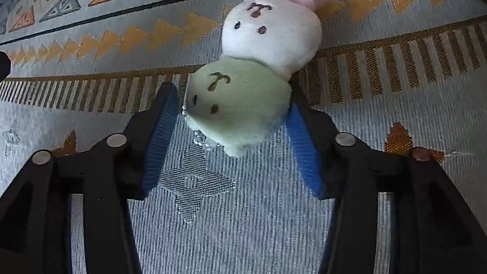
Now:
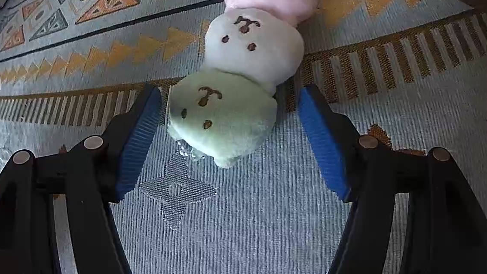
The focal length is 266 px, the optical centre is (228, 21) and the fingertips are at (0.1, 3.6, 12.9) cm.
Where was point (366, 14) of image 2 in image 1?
[391, 10]
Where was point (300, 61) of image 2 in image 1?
[317, 49]
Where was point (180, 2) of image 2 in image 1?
out of view
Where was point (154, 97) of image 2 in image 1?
[174, 89]
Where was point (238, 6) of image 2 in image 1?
out of view
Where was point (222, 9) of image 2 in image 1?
out of view
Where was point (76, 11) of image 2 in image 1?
out of view
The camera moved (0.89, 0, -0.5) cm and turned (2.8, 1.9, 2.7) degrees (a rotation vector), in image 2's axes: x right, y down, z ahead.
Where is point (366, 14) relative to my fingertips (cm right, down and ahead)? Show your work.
Same point in image 1: (391, 10)
Lens distortion: too large to triangulate
Depth ~ 14.0 cm
Right of the camera ~ 8.1 cm
Down from the camera ~ -0.4 cm
Offset = (right, down, depth) - fingertips = (8.1, -0.4, 14.0) - (0.1, 3.6, 12.9) = (8.0, -4.0, 1.1) cm
Would the fingertips close on that exact spot? no
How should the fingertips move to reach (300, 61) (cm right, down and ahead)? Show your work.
Same point in image 1: (317, 49)
Lens distortion: too large to triangulate
Depth ~ 12.2 cm
Right of the camera = (x - centre x) * depth / focal length = (300 - 228) * 12.2 / 266 = 3.3 cm
Down from the camera = (y - centre y) * depth / focal length = (61 - 21) * 12.2 / 266 = 1.8 cm
Offset = (right, down, depth) - fingertips = (3.3, 1.8, 12.2) - (0.1, 3.6, 12.9) = (3.2, -1.8, -0.7) cm
Would the fingertips close on that exact spot? no
